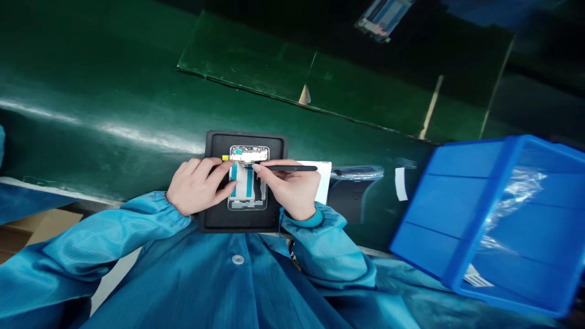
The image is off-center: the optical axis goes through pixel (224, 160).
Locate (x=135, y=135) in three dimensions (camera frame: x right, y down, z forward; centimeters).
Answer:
(-16.4, -6.2, 26.7)

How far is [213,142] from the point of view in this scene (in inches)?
10.58

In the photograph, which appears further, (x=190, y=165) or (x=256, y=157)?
(x=256, y=157)

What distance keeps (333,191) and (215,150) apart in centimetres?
27.4

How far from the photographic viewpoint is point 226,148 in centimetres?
27.4

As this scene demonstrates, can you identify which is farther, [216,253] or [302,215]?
[216,253]

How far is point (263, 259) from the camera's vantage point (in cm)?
25.1

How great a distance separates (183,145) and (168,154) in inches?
1.44

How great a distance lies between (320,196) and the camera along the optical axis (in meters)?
0.301

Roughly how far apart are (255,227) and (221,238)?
0.084 metres

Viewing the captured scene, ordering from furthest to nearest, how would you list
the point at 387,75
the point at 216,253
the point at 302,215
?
the point at 387,75, the point at 216,253, the point at 302,215

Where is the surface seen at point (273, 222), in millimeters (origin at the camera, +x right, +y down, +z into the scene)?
(97, 161, 287)

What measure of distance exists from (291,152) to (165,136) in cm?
25.7

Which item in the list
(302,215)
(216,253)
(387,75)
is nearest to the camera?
(302,215)

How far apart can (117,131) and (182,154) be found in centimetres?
12.8

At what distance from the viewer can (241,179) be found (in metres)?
0.276

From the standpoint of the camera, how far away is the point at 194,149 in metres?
0.279

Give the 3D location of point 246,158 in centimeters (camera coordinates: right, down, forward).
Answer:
(4.2, -0.8, 27.1)

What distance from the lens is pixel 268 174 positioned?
22.7 cm

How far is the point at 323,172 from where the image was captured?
293 mm

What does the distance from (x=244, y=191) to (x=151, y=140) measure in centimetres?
21.5

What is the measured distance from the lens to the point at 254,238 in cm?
30.9

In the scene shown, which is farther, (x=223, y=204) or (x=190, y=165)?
(x=223, y=204)
